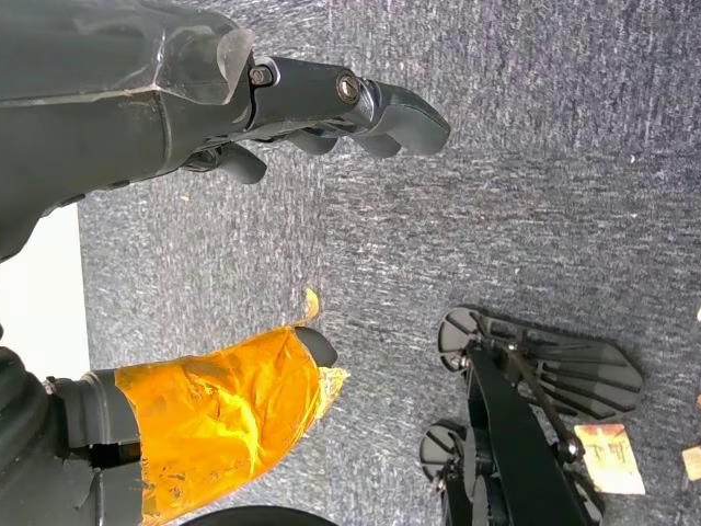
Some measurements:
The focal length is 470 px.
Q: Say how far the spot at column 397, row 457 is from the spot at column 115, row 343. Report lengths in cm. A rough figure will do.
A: 58 cm.
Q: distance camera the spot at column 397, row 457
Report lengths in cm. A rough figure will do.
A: 54 cm.
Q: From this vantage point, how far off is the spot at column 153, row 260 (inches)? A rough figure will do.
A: 29 in.
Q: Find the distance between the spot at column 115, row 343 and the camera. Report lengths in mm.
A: 845 mm.
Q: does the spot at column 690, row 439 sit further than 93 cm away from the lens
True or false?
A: False.
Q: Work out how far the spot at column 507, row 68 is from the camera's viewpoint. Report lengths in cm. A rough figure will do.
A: 42 cm.
